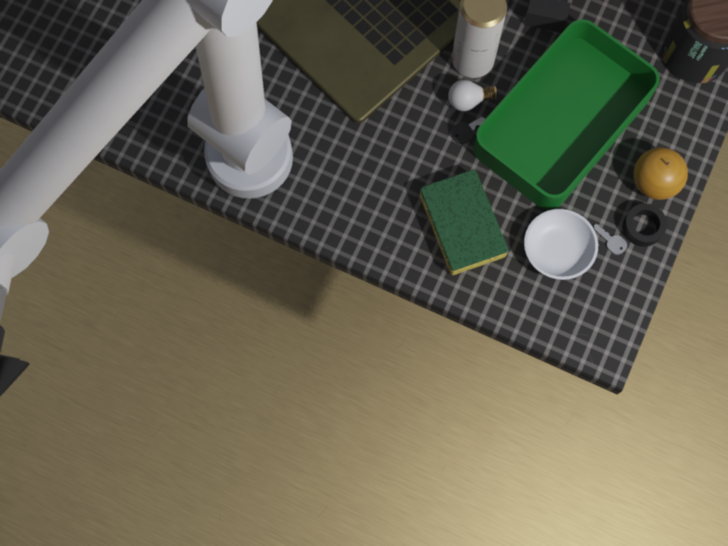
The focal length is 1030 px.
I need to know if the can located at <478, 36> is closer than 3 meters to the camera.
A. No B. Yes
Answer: B
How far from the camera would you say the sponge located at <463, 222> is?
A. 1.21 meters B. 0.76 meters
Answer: A
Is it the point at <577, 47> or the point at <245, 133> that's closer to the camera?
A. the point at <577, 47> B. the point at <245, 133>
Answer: B
